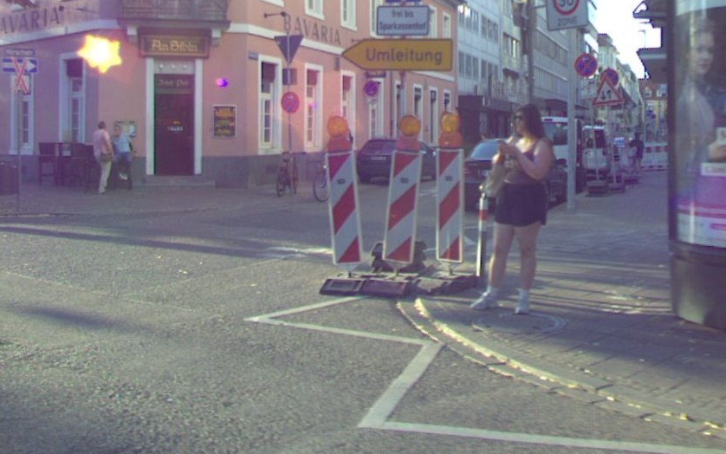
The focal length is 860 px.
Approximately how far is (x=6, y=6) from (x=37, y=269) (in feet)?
48.5

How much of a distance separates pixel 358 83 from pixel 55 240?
19678 millimetres

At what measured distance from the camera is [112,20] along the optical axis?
74.6ft

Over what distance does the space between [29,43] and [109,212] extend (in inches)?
353

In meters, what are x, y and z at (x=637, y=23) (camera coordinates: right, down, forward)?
(3.73, -2.67, 11.35)

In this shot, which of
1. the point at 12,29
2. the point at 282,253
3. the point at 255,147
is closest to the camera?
the point at 282,253

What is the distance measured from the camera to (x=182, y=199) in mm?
21882

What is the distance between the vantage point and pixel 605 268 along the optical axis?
30.6ft

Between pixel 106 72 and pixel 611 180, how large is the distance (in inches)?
576

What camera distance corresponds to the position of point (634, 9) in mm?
11164

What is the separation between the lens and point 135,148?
23.1m

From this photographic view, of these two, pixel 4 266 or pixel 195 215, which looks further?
pixel 195 215

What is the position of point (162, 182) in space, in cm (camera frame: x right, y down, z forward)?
(-531, -119, 2324)

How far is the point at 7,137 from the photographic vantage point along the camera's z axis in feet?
87.4

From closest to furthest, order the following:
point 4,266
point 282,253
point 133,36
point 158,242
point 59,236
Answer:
1. point 4,266
2. point 282,253
3. point 158,242
4. point 59,236
5. point 133,36

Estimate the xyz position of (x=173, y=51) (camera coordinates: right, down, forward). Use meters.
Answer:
(-5.06, -4.58, 23.03)

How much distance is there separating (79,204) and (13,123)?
7556 mm

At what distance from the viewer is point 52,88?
2454 cm

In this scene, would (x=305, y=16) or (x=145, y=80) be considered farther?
(x=305, y=16)

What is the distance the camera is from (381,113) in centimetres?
3419

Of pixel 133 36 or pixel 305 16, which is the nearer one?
pixel 133 36

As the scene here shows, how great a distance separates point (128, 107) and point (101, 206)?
3.79 metres

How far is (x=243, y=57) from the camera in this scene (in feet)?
77.1
